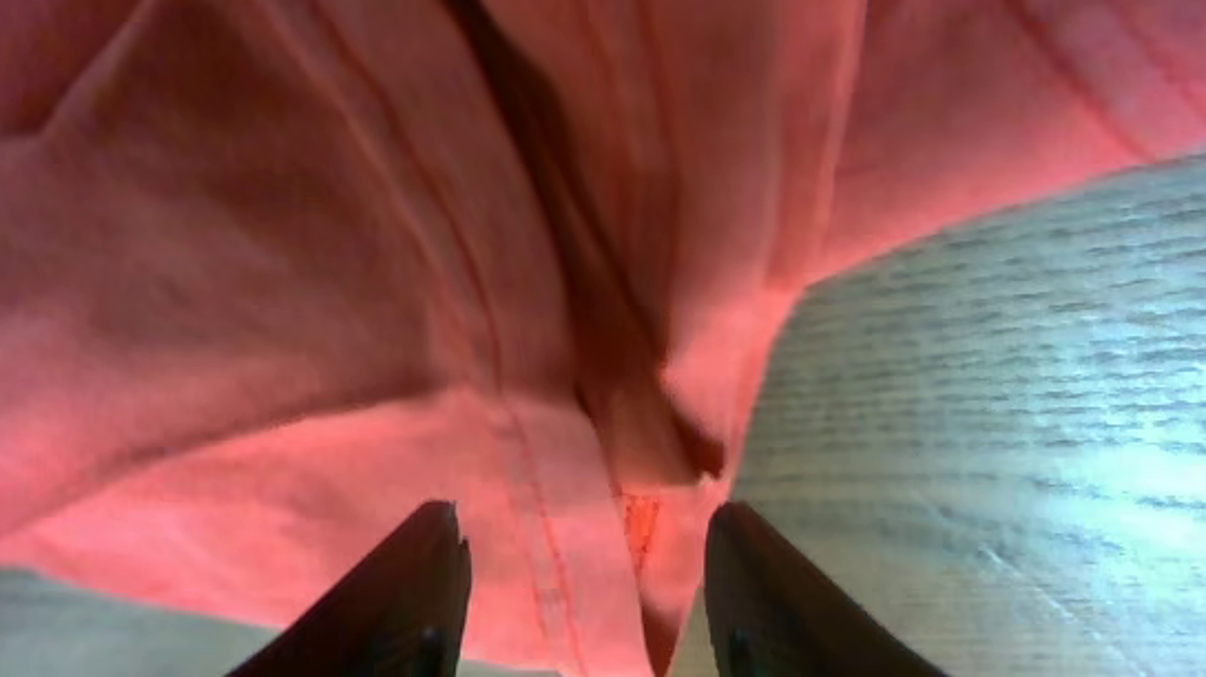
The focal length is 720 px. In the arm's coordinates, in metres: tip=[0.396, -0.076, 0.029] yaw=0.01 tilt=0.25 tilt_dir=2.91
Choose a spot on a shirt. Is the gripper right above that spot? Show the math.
Shirt: pixel (543, 301)
Spot straight below the gripper: (628, 412)
Error right in the picture ~ -0.016 m
Error up in the picture ~ 0.020 m
Picture right, in the arm's axes = (cos(yaw), sin(yaw)) = (cos(0.01), sin(0.01)) = (1.000, 0.010)
Picture up, in the arm's axes = (-sin(yaw), cos(yaw)) = (-0.010, 1.000)
Move = error right * picture right + error up * picture up = -0.016 * (1.000, 0.010) + 0.020 * (-0.010, 1.000) = (-0.016, 0.020) m
Target = tip + move = (0.396, -0.076) + (-0.016, 0.020) = (0.380, -0.056) m
Distance to move = sqrt((-0.016)**2 + 0.020**2) = 0.026 m
Lined up (within 0.02 m)? 0.026 >= 0.02, so no
